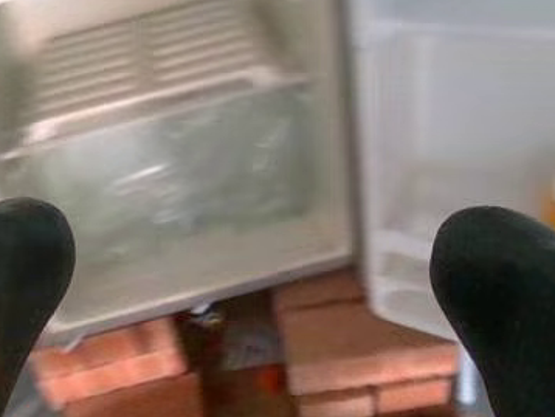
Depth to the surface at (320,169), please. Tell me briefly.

In this image, the depth of the surface at (320,169) is roughly 82.5 cm.

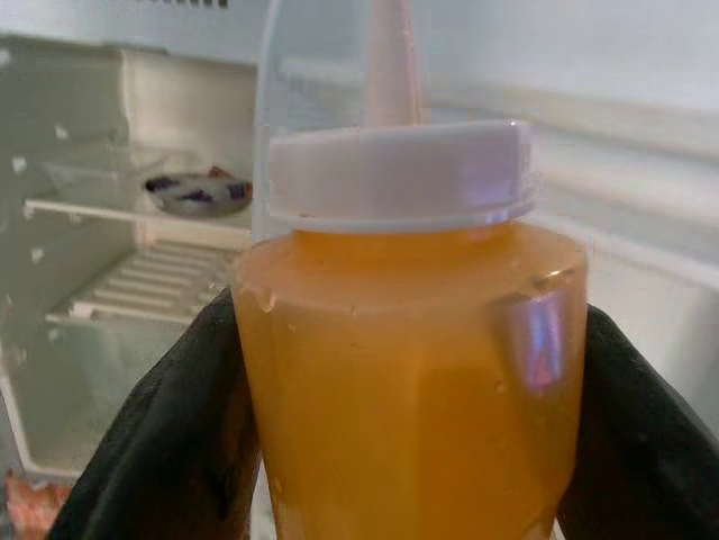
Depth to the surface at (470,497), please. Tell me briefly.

In this image, the depth of the surface at (470,497) is roughly 6.0 cm.

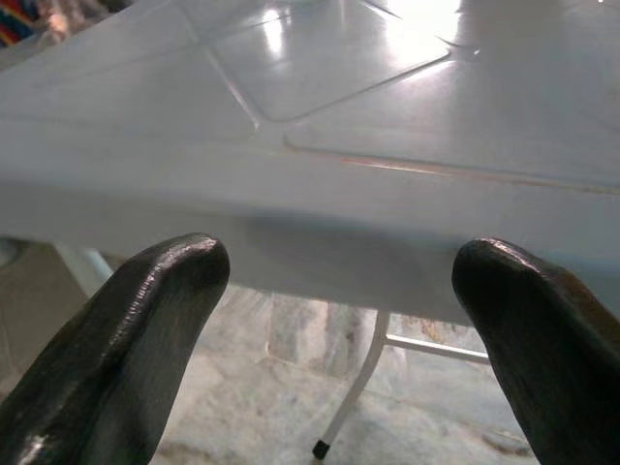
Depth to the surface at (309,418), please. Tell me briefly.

In this image, the depth of the surface at (309,418) is roughly 79.3 cm.

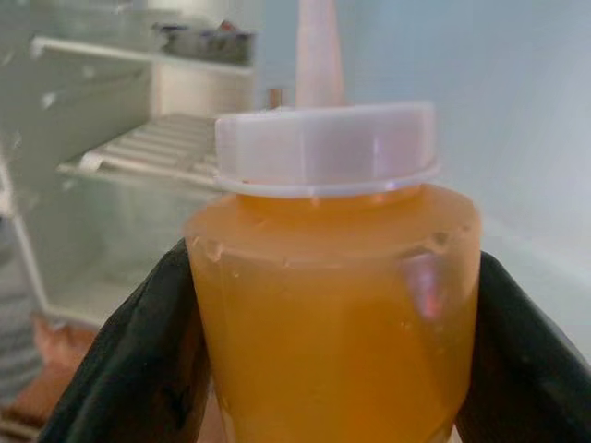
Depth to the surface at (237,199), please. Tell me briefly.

In this image, the depth of the surface at (237,199) is roughly 6.9 cm.

